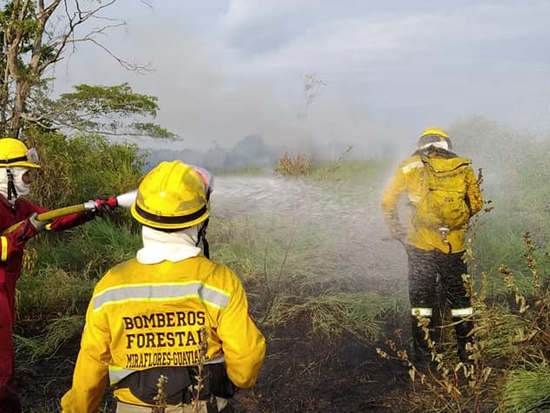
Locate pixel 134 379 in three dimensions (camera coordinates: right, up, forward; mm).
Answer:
(-522, -646, 2060)

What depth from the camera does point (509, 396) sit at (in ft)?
11.6

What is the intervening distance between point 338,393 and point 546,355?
5.30 feet

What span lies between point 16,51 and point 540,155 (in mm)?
17443

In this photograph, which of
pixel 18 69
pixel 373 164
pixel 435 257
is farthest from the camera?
pixel 18 69

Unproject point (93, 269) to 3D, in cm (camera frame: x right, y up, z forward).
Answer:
(-239, -83, 728)

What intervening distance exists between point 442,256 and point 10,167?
10.5ft

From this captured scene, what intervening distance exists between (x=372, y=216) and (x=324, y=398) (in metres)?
6.23

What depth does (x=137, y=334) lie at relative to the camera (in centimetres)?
202

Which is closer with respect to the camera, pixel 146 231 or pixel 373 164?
pixel 146 231

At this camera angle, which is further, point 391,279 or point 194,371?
point 391,279

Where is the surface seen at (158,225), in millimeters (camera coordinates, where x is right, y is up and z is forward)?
(-409, -66, 1947)

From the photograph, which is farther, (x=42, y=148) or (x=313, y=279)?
(x=42, y=148)

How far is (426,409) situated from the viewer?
3.59 metres

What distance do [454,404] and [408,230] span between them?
1574 millimetres

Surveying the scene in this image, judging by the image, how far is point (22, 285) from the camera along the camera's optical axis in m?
6.14

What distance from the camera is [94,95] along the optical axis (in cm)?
2128

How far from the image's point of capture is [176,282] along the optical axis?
6.55 ft

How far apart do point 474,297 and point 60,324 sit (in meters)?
4.33

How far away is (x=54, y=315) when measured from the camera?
19.5ft

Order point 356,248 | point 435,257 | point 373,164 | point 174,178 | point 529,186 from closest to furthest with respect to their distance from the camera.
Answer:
point 174,178, point 435,257, point 356,248, point 529,186, point 373,164

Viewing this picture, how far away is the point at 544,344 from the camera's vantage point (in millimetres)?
4350

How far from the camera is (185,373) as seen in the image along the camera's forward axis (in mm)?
2040
